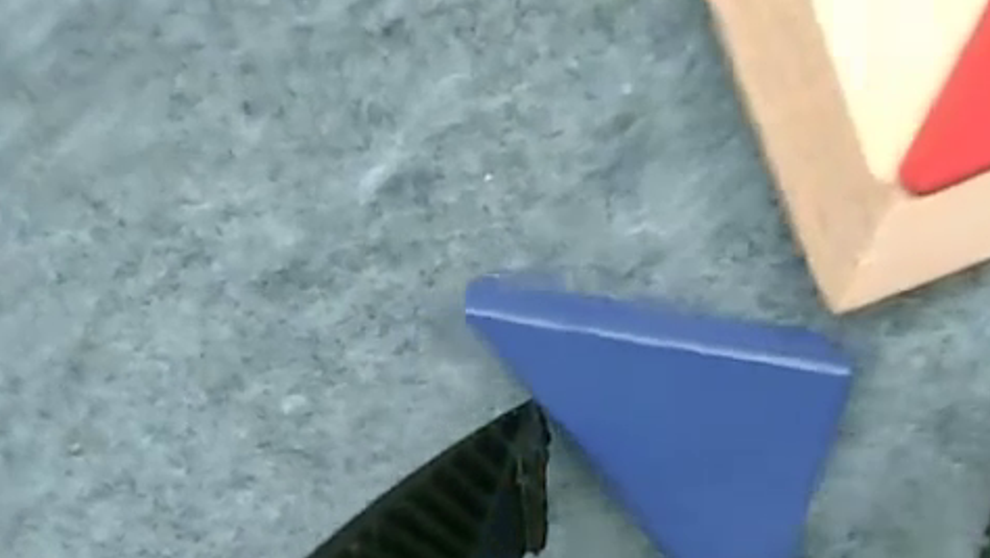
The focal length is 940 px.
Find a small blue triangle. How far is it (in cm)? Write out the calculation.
Location: (704, 416)
Edges: (603, 475), (780, 326)
Span in the image = √((780 - 603)² + (475 - 326)²) = 231 px
Physical span ≈ 2.9 cm
Distance = focal length · physical span / span in the image = 940 · 2.9 / 231 = 11.8 cm
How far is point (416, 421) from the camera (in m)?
0.127
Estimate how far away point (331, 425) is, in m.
0.128
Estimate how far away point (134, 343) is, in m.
0.123
